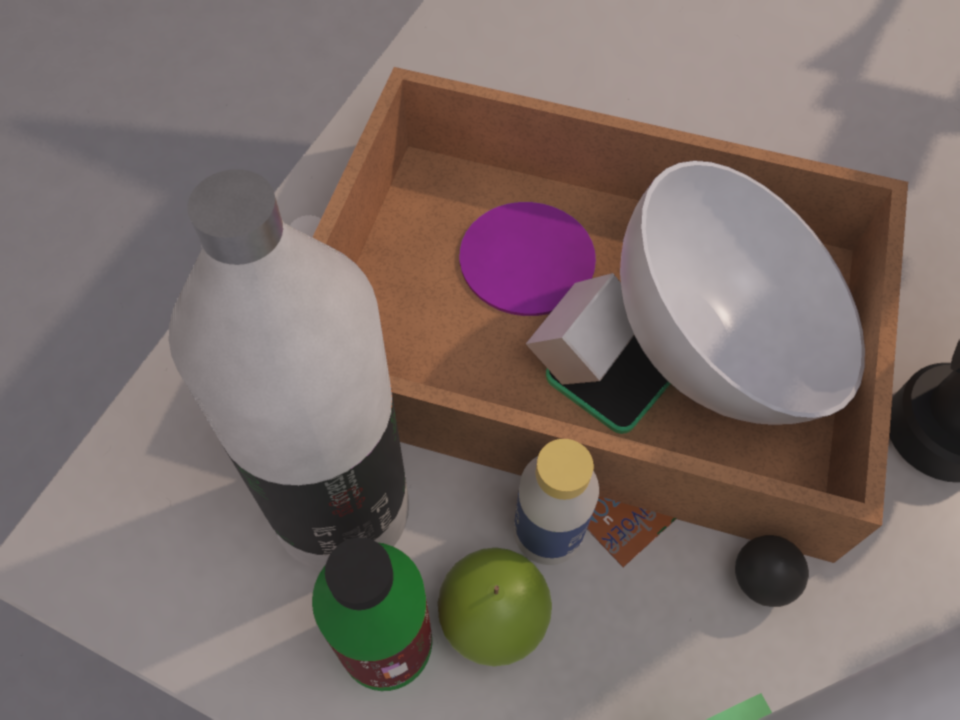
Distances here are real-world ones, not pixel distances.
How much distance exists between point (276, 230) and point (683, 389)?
0.300 metres

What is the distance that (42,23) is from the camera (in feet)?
6.173

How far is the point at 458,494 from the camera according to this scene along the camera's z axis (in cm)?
58.5

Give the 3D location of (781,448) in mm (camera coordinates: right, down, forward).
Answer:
(204, 60, 601)

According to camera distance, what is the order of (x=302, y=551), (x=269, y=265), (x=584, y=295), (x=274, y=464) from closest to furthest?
(x=269, y=265), (x=274, y=464), (x=302, y=551), (x=584, y=295)

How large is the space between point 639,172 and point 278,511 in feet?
1.248

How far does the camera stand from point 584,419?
609 mm

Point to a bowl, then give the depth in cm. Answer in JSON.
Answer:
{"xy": [739, 299], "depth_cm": 63.4}

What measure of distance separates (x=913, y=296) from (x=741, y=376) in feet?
0.554

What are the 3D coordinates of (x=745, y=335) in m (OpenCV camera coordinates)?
(0.187, -0.017, 0.627)

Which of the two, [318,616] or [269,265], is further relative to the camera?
[318,616]

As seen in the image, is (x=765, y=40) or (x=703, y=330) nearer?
(x=703, y=330)

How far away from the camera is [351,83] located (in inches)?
71.23

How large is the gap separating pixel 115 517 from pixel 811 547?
17.45 inches

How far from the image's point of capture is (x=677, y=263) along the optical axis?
2.047 feet

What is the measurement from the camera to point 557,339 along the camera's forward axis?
56.8 cm

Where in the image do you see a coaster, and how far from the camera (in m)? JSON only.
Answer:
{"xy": [525, 257], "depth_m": 0.669}

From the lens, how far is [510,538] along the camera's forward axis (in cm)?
57.1

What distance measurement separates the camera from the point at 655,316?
0.508 metres
